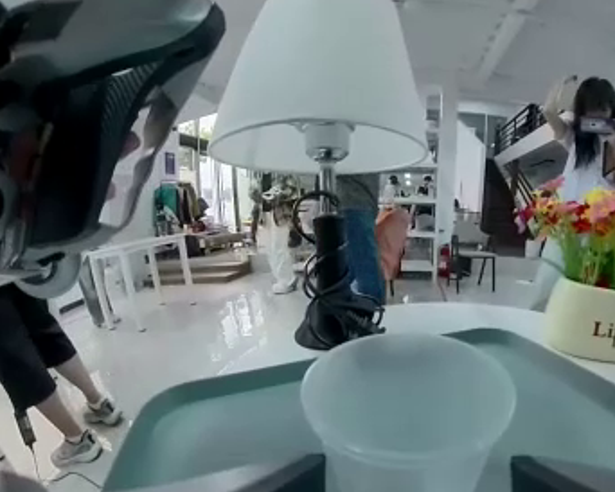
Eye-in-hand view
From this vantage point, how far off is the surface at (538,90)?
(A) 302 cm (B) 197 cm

A

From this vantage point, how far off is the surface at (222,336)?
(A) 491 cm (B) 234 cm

B

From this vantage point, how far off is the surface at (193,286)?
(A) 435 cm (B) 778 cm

A

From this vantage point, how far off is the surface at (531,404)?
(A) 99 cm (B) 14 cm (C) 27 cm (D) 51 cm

B

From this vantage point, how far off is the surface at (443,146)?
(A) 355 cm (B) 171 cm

A

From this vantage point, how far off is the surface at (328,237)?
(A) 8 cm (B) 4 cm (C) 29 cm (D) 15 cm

C

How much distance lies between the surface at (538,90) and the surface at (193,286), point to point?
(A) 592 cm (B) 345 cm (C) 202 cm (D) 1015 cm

A

